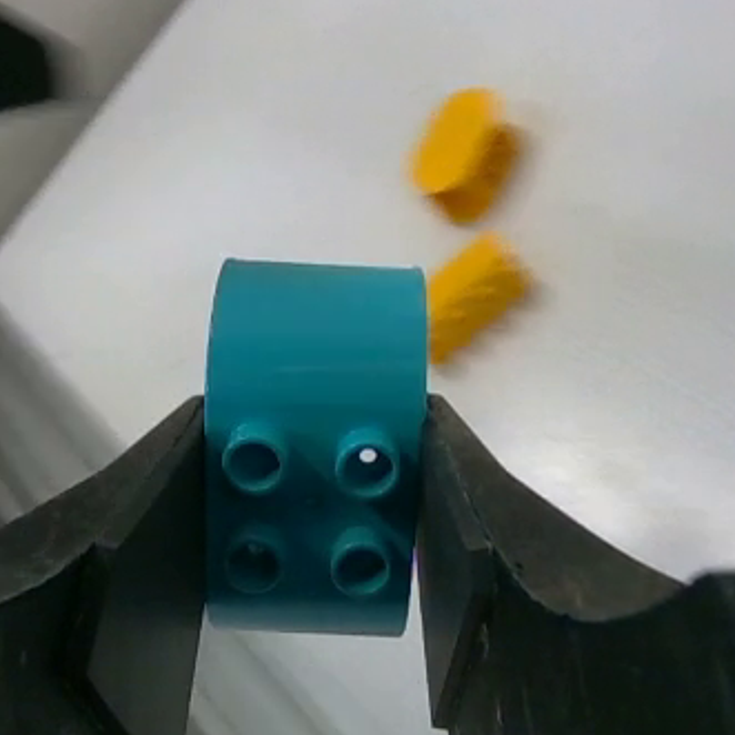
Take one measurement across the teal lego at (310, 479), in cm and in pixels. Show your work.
Real size ≈ 5.4 cm
Edges: (303, 629), (322, 267)
Apparent size = √((322 − 303)² + (629 − 267)²) = 362 px
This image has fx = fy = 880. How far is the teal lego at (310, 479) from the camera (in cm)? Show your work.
Depth = focal length × real size / apparent size = 880 × 5.4 / 362 = 13.1 cm
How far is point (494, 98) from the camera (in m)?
0.430
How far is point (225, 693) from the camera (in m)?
0.399
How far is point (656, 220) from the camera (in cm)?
38.6
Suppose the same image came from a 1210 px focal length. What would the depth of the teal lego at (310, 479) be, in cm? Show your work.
Depth = focal length × real size / apparent size = 1210 × 5.4 / 362 = 18.0 cm
